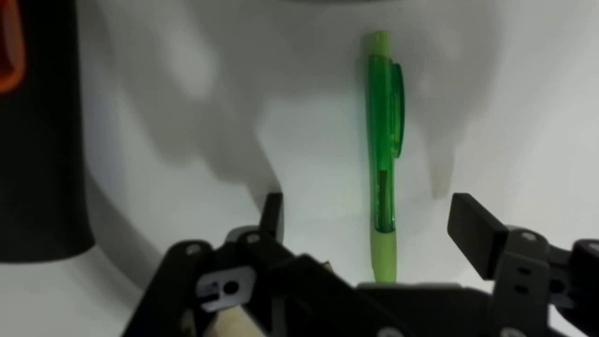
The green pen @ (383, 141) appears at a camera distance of 15.3 centimetres.
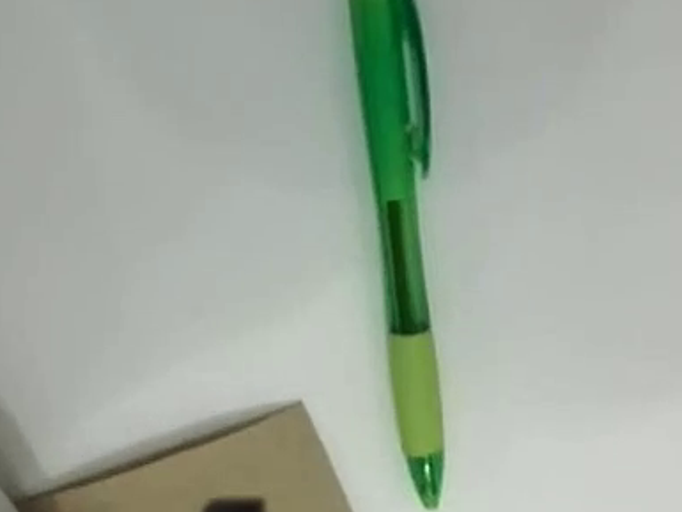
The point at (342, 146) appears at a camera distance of 30.3 centimetres.
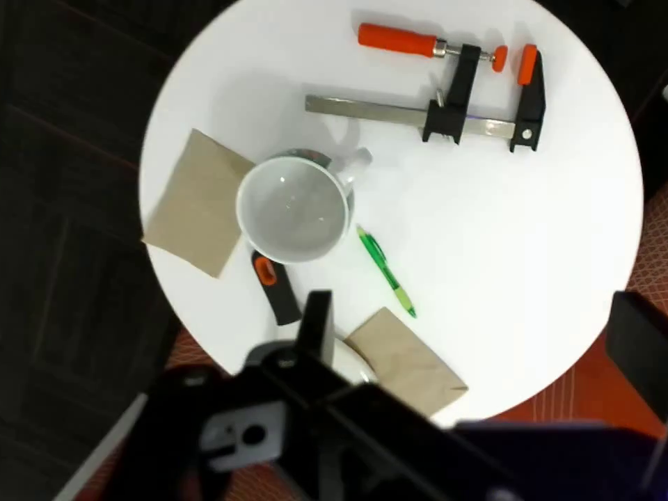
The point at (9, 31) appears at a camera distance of 131.4 centimetres.
